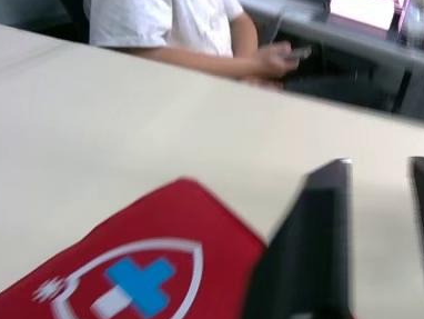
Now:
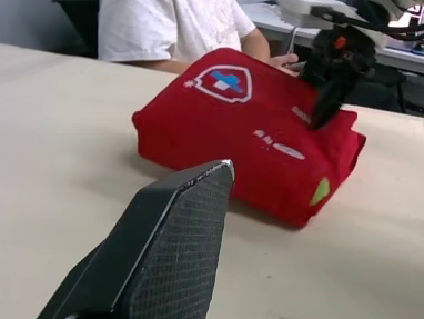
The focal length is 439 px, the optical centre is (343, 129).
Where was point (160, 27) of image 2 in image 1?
[156, 11]
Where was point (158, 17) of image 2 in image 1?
[154, 1]
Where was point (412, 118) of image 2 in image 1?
[416, 128]
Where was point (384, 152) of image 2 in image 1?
[402, 168]
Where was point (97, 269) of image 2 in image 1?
on the gripper
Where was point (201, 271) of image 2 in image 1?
on the gripper
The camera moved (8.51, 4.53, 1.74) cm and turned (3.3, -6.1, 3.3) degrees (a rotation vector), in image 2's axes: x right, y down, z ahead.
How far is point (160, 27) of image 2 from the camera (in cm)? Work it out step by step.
Match in image 1: (156, 11)
Lens distortion: small
Corrected for the turn = (156, 11) rotated by (-3.3, 6.1, -3.3) degrees = (206, 51)
Parallax in x = 206 - 160 = 46 px
Pixels from centre = 206 - 343 = -137 px
Depth = (focal length * move right - pixels from centre * move ahead) / parallax = (439 * 8.51 - (-137) * 1.74) / 46 = (3735.89 - (-238.38)) / 46 = 3974.27 / 46 = 86.4 cm
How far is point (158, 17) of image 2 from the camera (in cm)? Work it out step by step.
Match in image 1: (154, 1)
Lens distortion: small
Corrected for the turn = (154, 1) rotated by (-3.3, 6.1, -3.3) degrees = (203, 42)
Parallax in x = 203 - 158 = 45 px
Pixels from centre = 203 - 343 = -140 px
Depth = (focal length * move right - pixels from centre * move ahead) / parallax = (439 * 8.51 - (-140) * 1.74) / 45 = (3735.89 - (-243.6)) / 45 = 3979.49 / 45 = 88.4 cm
